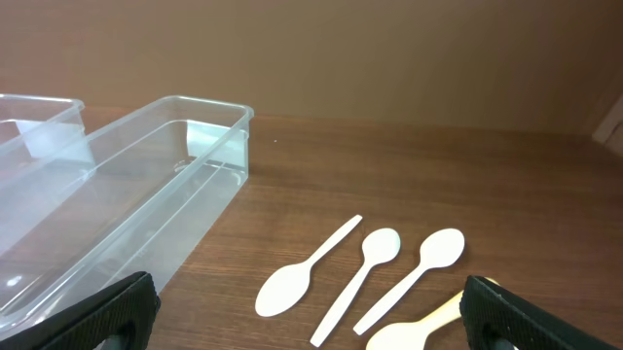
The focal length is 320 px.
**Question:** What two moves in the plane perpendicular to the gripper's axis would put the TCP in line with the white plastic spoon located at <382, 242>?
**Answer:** 80 mm to the right, 145 mm down.

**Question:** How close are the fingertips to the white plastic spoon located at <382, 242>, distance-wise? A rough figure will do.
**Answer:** Approx. 274 mm.

